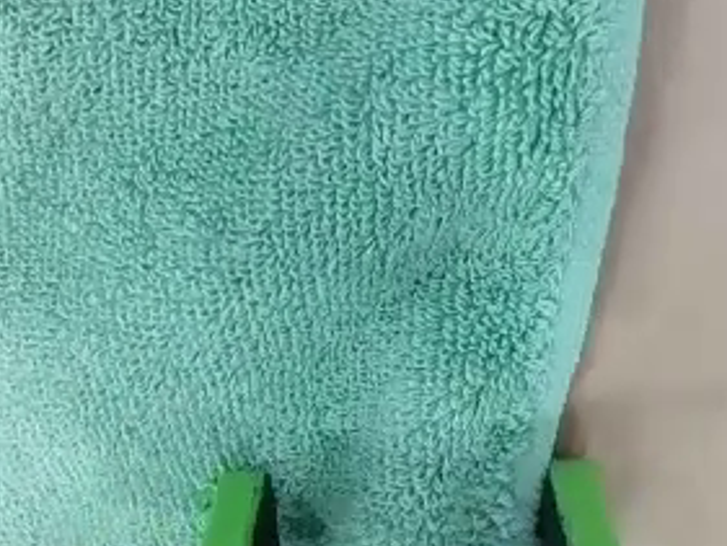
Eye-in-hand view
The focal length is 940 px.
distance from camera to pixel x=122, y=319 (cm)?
Roughly 14.7 cm from the viewpoint.
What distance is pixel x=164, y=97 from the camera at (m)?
0.134 m.
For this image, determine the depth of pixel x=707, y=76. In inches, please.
It's 5.0 in away.
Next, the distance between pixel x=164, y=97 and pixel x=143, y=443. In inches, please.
Somewhere around 2.3 in.
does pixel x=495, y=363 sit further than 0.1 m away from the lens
yes
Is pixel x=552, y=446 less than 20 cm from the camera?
yes
